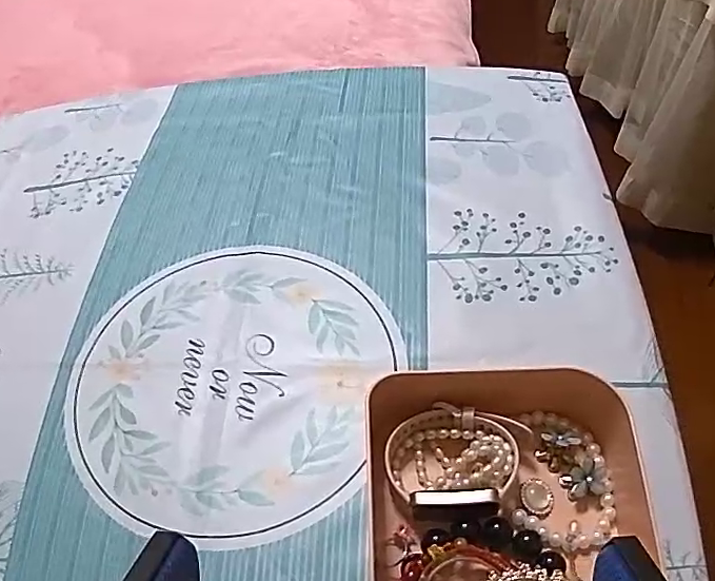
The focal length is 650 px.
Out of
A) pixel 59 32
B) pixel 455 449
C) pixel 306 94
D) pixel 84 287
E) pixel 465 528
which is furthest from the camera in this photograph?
pixel 59 32

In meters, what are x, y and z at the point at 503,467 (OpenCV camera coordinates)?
(0.073, 0.087, 0.306)

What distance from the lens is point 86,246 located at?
0.465m

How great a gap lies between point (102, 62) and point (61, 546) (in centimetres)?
82.4

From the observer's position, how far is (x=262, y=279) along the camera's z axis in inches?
16.84

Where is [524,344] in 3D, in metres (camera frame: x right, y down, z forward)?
(0.102, 0.032, 0.384)

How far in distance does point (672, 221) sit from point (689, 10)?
463mm

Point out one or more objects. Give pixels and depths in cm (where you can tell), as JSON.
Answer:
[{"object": "pink open box", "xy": [619, 414], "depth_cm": 30.5}, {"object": "pearl bracelet", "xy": [456, 451]}, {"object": "flower brooch", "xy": [577, 467], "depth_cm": 31.5}]

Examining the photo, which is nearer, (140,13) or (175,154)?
(175,154)

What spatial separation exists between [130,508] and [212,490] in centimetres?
4.9

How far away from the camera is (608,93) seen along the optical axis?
155.0 centimetres

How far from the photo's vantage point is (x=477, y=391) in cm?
32.8

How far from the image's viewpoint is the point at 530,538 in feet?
0.953

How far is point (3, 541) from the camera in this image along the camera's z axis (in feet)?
1.035

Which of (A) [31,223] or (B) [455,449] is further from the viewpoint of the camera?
(A) [31,223]

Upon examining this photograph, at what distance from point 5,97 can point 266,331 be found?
0.791 metres

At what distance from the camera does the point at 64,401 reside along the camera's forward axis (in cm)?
37.5

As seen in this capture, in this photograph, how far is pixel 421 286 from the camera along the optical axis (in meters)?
0.417
